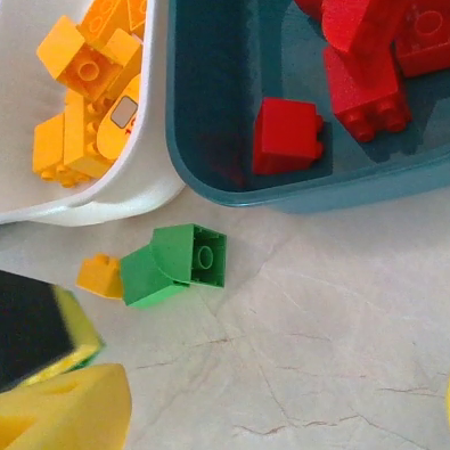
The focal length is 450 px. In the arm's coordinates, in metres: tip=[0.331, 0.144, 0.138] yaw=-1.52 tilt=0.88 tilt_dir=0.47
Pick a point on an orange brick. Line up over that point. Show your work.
Orange brick: pixel (123, 113)
Spot straight below the gripper: (411, 373)
Offset right in the image ≈ -0.156 m
Offset up in the image ≈ 0.156 m
Image right, in the arm's axes = (cos(yaw), sin(yaw)) = (cos(-1.52), sin(-1.52)) = (0.051, -0.999)
Image up, in the arm's axes = (-sin(yaw), cos(yaw)) = (0.999, 0.051)
Move = offset right × image right + offset up × image up = -0.156 × (0.051, -0.999) + 0.156 × (0.999, 0.051) = (0.148, 0.164) m
Goal = tip + move = (0.331, 0.144) + (0.148, 0.164) = (0.479, 0.308) m
Length of the move = √(0.148² + 0.164²) = 0.221 m
Lined up before the move (within 0.02 m)? 0.221 ≥ 0.02, so no
